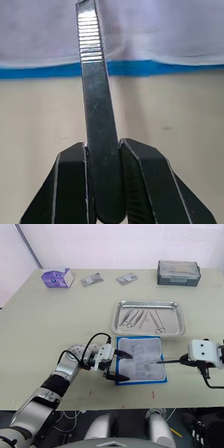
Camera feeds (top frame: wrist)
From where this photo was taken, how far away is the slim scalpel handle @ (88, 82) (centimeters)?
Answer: Around 10.5 centimeters.
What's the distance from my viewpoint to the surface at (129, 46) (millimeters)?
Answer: Around 175 millimeters.
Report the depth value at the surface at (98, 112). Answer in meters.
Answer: Around 0.099 meters.
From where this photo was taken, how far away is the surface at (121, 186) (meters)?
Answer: Around 0.088 meters.
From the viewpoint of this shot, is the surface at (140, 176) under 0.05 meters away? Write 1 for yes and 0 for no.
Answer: 0
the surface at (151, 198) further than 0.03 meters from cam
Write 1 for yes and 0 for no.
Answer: 1
